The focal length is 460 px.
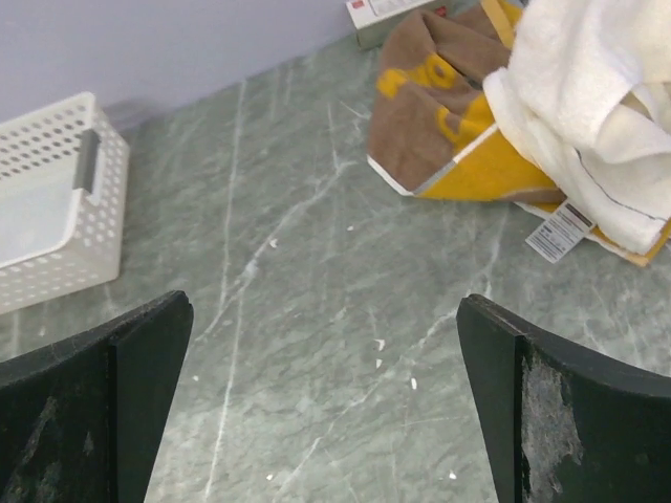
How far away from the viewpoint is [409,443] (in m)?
0.33

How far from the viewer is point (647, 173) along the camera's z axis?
1.064 feet

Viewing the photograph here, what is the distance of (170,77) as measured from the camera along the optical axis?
55.4 cm

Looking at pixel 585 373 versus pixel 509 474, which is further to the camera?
pixel 509 474

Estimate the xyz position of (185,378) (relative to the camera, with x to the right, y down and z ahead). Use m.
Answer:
(-0.131, 0.111, 0.398)

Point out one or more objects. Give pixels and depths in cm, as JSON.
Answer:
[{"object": "cream-white towel", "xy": [612, 94], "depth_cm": 30.7}]

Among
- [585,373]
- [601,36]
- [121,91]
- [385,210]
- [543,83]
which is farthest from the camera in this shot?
[121,91]

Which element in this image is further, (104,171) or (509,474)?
(104,171)

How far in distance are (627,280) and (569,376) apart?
1.043ft

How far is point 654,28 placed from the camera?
0.34 meters

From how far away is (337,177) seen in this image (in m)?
0.46

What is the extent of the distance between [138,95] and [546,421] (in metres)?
0.60

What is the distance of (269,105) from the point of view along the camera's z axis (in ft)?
1.77

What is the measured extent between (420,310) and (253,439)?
0.550ft

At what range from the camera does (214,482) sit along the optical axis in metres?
0.35

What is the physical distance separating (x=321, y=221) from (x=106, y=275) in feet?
0.74

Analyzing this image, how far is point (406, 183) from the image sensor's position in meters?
0.43

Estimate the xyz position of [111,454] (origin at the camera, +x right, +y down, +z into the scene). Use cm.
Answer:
(-4.9, 4.5, 10.0)
